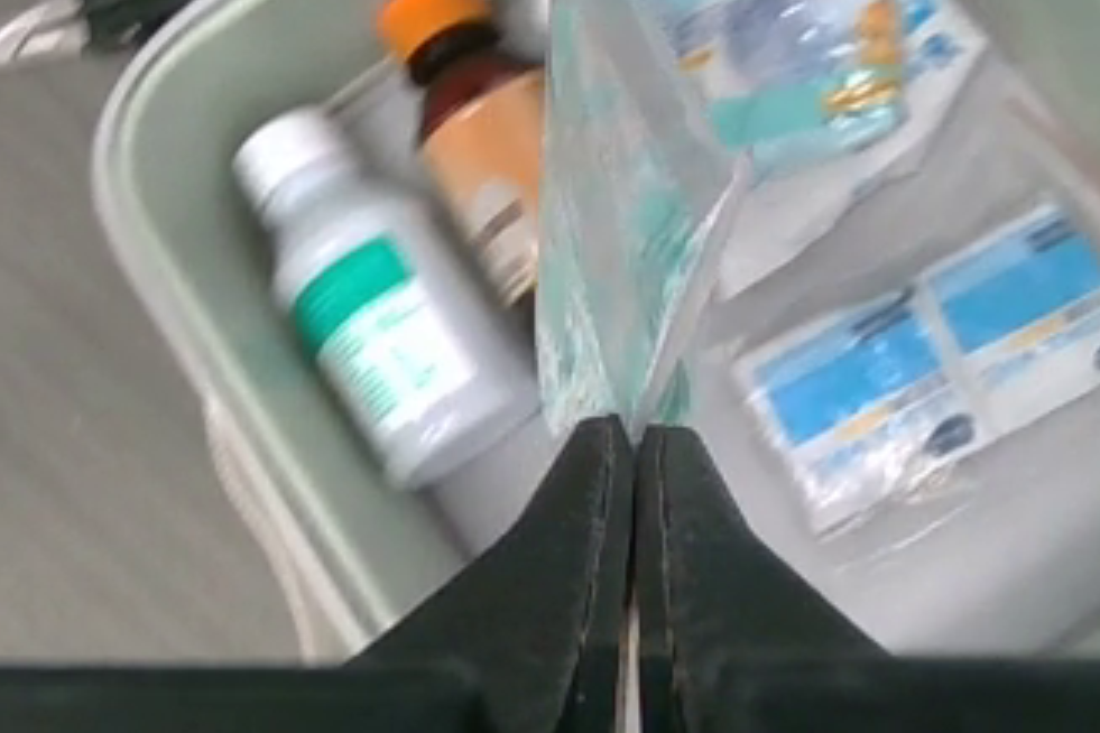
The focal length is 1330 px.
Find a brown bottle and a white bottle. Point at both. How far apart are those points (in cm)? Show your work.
Brown bottle: pixel (482, 119), depth ~ 33.3 cm
White bottle: pixel (415, 348), depth ~ 32.5 cm
Difference across the image ~ 5.9 cm
Depth difference = 33.3 - 32.5 = 0.8 cm
Straight-line distance = sqrt(difference across the image**2 + depth difference**2) = sqrt(5.9**2 + 0.8**2) = 6.0 cm
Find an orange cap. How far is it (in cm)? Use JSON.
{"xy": [438, 1], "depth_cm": 34.9}
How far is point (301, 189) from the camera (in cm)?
34.3
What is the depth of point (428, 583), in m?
0.323
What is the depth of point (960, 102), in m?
0.352
